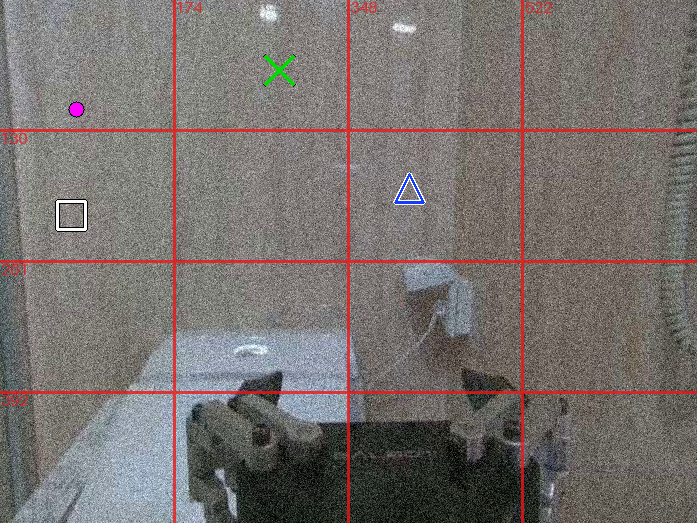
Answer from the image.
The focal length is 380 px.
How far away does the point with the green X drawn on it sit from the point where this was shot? 91.5 centimetres
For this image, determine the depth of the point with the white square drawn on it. 91.7 centimetres
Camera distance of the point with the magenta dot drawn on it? 89.7 centimetres
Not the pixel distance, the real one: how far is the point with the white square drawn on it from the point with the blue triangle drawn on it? 83.0 centimetres
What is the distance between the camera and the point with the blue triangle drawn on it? 96.8 centimetres
